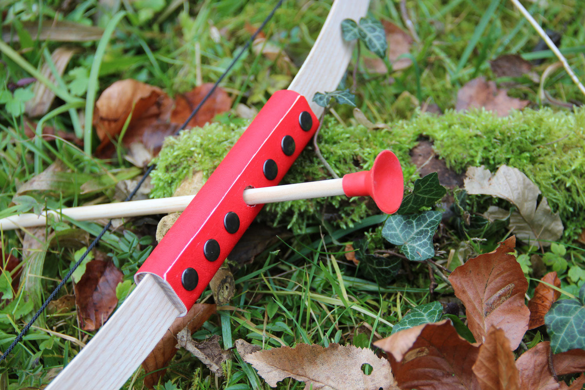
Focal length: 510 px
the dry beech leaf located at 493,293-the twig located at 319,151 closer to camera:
the dry beech leaf
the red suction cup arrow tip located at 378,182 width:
3.1 cm
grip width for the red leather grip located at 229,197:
3.3 cm
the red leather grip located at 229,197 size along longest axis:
13.0 cm
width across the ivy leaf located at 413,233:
2.9 cm
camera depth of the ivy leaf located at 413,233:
29.9 cm
